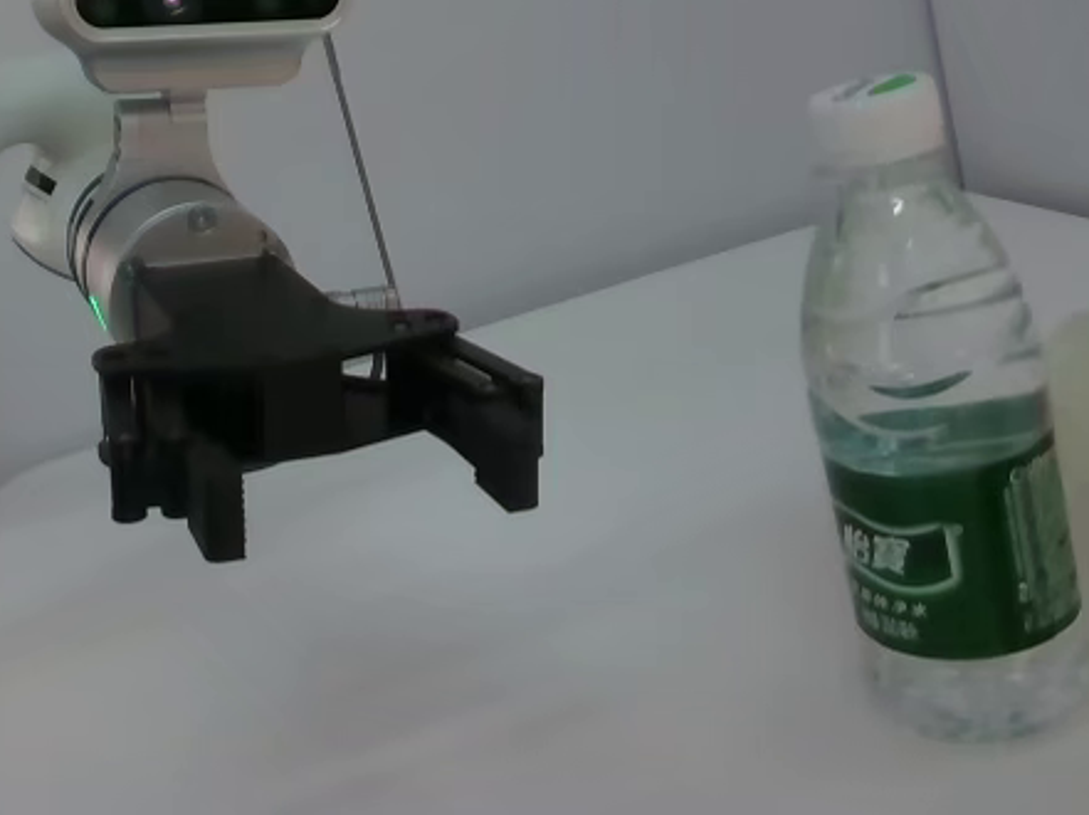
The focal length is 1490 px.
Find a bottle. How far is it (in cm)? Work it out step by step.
Position in the image: (922, 344)
Opposite edges: (880, 79), (983, 738)
Size in the image = √((983 − 880)² + (738 − 79)²) = 667 px
Real size ≈ 18.0 cm
Depth = focal length × real size / size in the image = 1490 × 18.0 / 667 = 40.2 cm
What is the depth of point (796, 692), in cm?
44.9
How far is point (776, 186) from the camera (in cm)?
92.7
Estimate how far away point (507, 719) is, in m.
0.472
